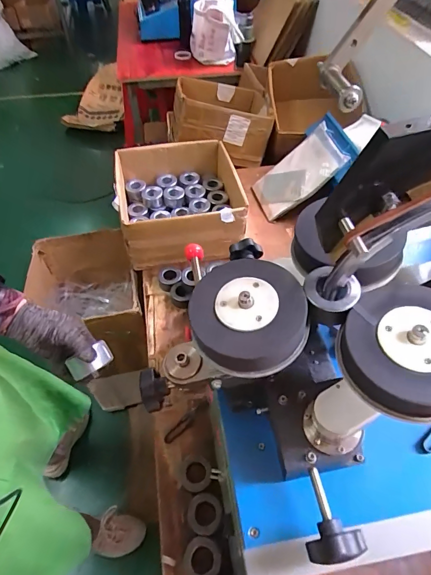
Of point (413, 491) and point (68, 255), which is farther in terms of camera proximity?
point (68, 255)

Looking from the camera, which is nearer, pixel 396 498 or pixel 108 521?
pixel 396 498

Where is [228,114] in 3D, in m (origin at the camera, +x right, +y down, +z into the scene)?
(0.040, -0.529, 1.091)

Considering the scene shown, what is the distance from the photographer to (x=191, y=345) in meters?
0.50

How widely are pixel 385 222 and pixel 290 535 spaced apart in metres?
0.40

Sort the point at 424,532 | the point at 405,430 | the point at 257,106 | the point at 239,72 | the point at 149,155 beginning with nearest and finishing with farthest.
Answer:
1. the point at 424,532
2. the point at 405,430
3. the point at 149,155
4. the point at 257,106
5. the point at 239,72

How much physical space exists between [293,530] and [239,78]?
1.64 metres

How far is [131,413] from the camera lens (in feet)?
4.46

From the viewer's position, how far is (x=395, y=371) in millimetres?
344

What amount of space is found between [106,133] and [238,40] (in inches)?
48.05

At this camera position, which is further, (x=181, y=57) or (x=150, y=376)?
(x=181, y=57)

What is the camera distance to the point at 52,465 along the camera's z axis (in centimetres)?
114.9

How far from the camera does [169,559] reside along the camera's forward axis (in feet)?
1.94

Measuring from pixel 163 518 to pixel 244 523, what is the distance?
0.23 meters

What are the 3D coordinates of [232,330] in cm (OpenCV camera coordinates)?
(1.9, 4.6, 38.5)

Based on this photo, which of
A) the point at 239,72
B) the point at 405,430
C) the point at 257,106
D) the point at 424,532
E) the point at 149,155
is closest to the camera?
the point at 424,532

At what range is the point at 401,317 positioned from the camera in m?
0.37

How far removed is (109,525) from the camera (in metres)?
1.07

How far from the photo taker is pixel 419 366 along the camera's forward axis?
0.34 meters

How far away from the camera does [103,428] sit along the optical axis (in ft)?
4.30

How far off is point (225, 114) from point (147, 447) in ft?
3.86

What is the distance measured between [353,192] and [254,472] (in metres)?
0.40

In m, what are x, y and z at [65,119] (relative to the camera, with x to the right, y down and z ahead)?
(-1.026, -1.153, 2.449)
